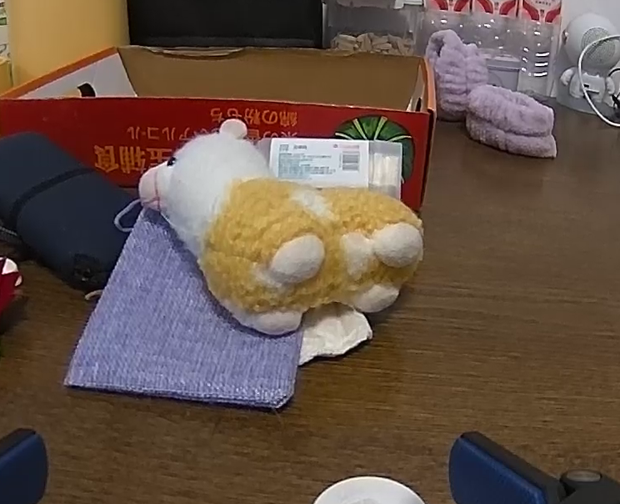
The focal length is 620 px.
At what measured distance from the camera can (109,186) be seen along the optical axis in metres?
0.349

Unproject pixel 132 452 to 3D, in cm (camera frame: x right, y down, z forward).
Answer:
(-6.5, 7.5, 21.6)

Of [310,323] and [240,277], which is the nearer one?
[240,277]

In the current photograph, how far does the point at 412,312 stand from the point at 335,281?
6.5 cm

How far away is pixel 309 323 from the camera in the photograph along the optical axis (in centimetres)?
27.5

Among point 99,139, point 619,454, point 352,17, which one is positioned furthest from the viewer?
point 352,17

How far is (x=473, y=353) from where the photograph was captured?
280mm

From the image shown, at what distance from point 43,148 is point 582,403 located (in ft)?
1.093

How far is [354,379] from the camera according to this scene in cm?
26.1

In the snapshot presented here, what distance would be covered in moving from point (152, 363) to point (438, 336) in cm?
13.4

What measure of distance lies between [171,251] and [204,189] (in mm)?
47

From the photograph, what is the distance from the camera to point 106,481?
0.202m

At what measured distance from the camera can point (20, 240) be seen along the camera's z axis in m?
0.323

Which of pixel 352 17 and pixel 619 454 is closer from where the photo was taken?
pixel 619 454

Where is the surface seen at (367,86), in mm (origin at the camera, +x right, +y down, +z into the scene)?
(59, -164, 601)

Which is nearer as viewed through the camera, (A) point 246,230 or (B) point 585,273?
(A) point 246,230

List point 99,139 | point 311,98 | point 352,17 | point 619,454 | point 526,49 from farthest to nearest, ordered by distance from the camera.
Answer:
point 526,49
point 352,17
point 311,98
point 99,139
point 619,454

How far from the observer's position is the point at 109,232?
1.035 ft

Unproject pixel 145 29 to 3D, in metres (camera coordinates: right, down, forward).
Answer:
(-0.204, -0.286, 0.736)

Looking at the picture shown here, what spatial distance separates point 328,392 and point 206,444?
0.187ft

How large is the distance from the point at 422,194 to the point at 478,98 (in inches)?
7.87

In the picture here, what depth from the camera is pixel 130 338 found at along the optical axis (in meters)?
0.256

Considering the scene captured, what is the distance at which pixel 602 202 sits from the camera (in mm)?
461
